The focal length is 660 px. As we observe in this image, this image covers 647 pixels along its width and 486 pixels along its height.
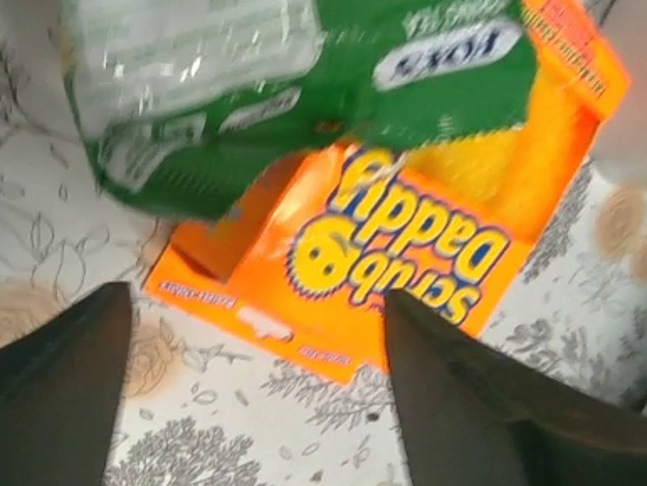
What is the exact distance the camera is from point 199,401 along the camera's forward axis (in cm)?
23.3

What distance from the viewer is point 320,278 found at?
0.192m

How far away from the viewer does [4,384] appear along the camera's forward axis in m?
0.085

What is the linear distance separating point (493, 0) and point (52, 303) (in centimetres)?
14.9

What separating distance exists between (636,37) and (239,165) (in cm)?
20.6

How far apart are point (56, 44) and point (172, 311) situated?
92 mm

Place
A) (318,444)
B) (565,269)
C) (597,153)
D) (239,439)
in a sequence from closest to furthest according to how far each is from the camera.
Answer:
1. (239,439)
2. (318,444)
3. (597,153)
4. (565,269)

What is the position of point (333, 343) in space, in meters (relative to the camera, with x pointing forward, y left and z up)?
(0.206, -0.003, -0.031)

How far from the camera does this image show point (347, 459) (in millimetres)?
286

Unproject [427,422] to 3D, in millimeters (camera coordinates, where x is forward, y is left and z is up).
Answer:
(115, -18, -31)

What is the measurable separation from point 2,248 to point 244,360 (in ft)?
0.313

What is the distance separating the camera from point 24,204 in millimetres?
179

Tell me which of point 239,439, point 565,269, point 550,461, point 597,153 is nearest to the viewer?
point 550,461

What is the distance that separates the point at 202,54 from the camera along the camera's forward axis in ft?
0.442

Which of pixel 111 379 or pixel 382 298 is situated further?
pixel 382 298

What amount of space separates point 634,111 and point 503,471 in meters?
0.237

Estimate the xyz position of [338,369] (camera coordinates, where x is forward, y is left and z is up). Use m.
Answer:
(0.264, -0.006, -0.050)

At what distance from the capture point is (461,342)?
11.2cm

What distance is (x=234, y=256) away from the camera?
0.177 m

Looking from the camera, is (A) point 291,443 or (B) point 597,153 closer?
(A) point 291,443

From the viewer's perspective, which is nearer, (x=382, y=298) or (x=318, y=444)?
(x=382, y=298)

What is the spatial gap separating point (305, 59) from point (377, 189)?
0.055 meters

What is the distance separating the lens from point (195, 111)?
0.140 meters
